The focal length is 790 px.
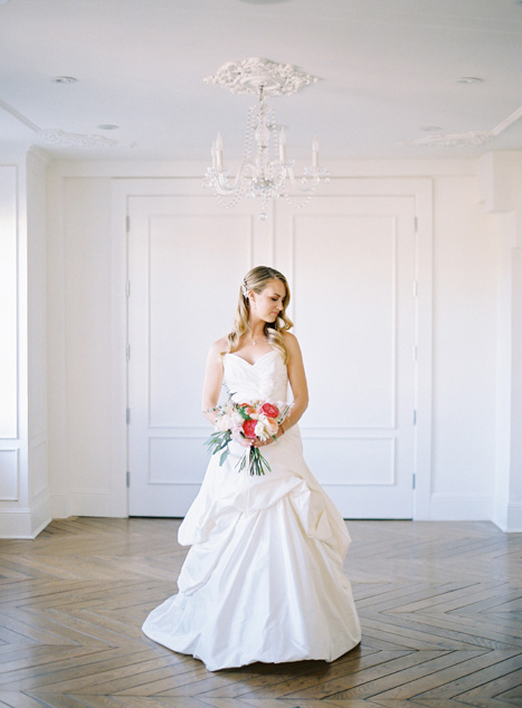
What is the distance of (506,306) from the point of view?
5.91 meters

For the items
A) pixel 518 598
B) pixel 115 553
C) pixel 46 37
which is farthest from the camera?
pixel 115 553

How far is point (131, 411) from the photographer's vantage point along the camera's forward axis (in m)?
6.21

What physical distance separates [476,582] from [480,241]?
2.68m

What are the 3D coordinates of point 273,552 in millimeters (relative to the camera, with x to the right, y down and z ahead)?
(54, 873, 3463)

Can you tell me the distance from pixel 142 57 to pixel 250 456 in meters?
1.90

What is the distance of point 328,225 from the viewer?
20.1ft

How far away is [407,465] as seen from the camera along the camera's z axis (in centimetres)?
619

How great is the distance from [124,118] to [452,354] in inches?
120

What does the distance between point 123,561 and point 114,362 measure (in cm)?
168

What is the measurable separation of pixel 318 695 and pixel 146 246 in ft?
12.7

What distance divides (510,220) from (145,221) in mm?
2763

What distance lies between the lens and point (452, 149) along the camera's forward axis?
5.65 metres

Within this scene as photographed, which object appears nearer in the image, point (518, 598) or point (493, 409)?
point (518, 598)

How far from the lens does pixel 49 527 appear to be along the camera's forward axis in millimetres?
5953

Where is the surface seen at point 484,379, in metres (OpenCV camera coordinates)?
(1.75, 0.20, 6.15)

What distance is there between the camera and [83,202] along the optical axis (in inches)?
243

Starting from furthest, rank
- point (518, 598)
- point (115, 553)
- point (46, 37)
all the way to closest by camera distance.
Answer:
point (115, 553)
point (518, 598)
point (46, 37)

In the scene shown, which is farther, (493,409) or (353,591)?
(493,409)

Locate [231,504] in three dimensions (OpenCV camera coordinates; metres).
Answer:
(-0.13, 0.68, 3.56)

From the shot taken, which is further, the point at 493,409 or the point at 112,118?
the point at 493,409

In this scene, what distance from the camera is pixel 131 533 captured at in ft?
19.1

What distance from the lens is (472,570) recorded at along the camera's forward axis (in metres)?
4.94
